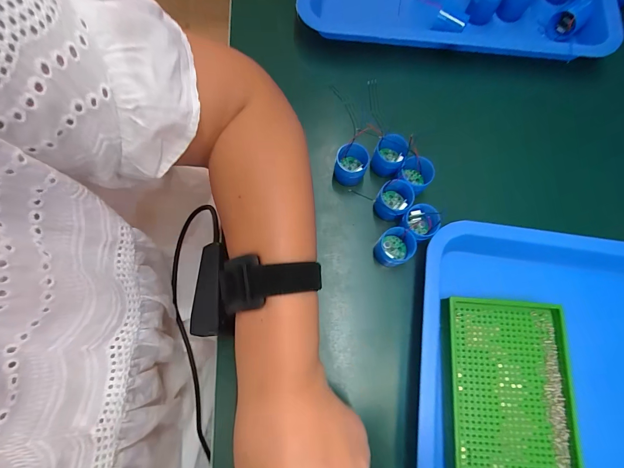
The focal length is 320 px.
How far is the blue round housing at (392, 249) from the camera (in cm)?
27.8
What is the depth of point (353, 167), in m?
0.287
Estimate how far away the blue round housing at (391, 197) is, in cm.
29.0
